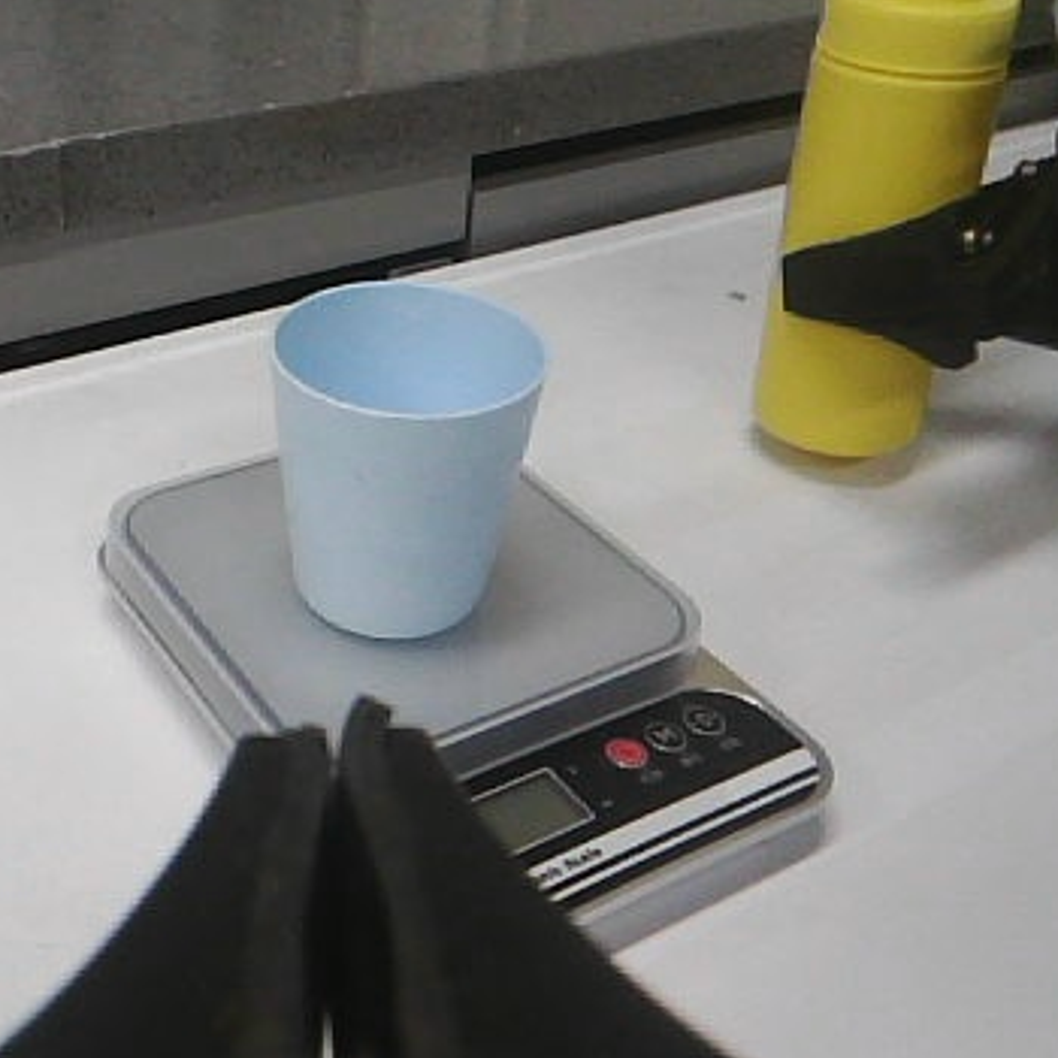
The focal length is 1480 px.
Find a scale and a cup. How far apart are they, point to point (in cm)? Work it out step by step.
Scale: pixel (624, 766), depth: about 41.1 cm
Cup: pixel (403, 379), depth: about 44.4 cm
Difference across the image: about 12.5 cm
Depth difference = 44.4 - 41.1 = 3.3 cm
Distance = sqrt(difference across the image^2 + depth difference^2) = sqrt(12.5^2 + 3.3^2) = 12.9 cm
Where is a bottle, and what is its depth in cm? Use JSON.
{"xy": [914, 37], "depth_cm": 47.7}
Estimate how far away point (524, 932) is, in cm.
8.6
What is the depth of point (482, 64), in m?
0.696
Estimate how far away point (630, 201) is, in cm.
79.4
